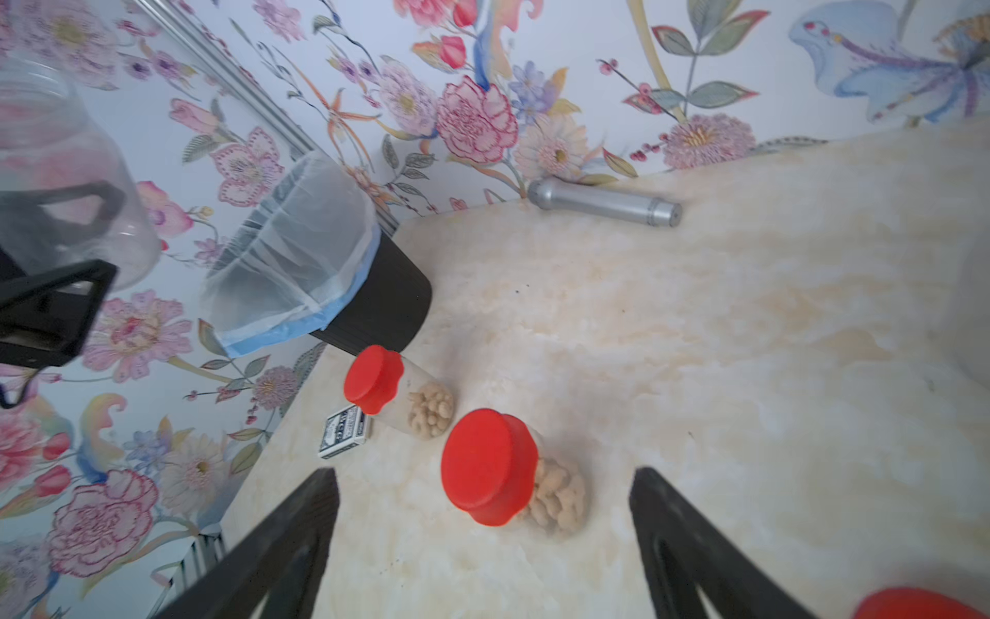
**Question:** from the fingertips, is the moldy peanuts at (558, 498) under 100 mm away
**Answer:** no

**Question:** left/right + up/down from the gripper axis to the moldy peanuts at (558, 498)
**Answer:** right by 62 mm / down by 186 mm

